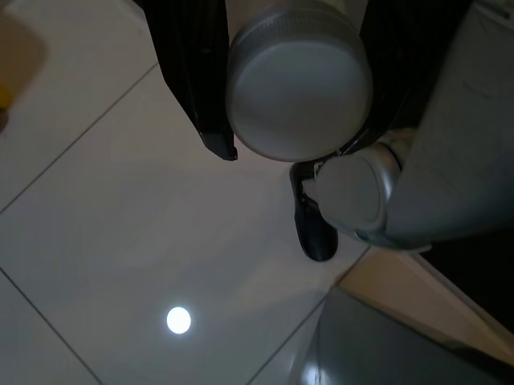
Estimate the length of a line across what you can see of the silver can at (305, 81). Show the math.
True size ≈ 3.5 cm
Endpoints: (226, 81), (372, 81)
Apparent size = 372 − 226 = 146 px
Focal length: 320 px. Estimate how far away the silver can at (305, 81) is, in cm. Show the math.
Distance = focal length × true size / apparent size = 320 × 3.5 / 146 = 7.7 cm
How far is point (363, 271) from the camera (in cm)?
57.5
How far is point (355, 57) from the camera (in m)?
0.07
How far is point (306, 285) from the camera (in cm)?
55.9
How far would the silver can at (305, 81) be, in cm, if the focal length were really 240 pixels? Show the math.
Distance = focal length × true size / apparent size = 240 × 3.5 / 146 = 5.8 cm
